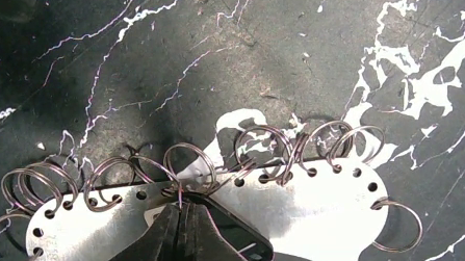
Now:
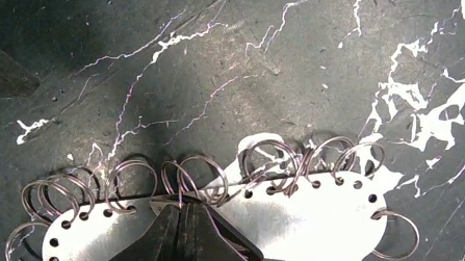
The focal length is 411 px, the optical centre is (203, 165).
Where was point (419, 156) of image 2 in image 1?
[414, 125]
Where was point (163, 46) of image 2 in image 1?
[129, 22]
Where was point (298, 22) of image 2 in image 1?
out of view
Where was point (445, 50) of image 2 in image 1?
[437, 7]
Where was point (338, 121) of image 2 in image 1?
[322, 91]
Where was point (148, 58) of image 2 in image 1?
[114, 37]
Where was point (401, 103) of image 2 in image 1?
[390, 68]
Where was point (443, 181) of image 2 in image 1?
[441, 150]
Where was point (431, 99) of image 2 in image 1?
[423, 62]
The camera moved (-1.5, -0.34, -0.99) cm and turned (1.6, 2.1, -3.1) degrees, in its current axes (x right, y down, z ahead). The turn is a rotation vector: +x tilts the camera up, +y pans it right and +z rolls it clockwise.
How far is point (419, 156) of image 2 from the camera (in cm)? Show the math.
Same point in image 1: (414, 125)
Lens distortion: small
Corrected for the turn = (414, 125) rotated by (-1.6, -2.1, 3.1) degrees = (396, 148)
Parallax in x = 396 − 419 = -23 px
Pixels from centre = 396 − 203 = 193 px
Depth = (focal length × move right − pixels from centre × move ahead) / parallax = (411 × (-1.5) − 193 × (-0.99)) / (-23) = (-616.5 − (-191.07)) / (-23) = -425.43 / (-23) = 18.5 cm
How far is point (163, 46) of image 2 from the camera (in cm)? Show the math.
Same point in image 1: (129, 22)
Lens distortion: small
Corrected for the turn = (129, 22) rotated by (-1.6, -2.1, 3.1) degrees = (122, 30)
Parallax in x = 122 − 163 = -41 px
Pixels from centre = 122 − 203 = -81 px
Depth = (focal length × move right − pixels from centre × move ahead) / parallax = (411 × (-1.5) − (-81) × (-0.99)) / (-41) = (-616.5 − 80.19) / (-41) = -696.69 / (-41) = 17.0 cm
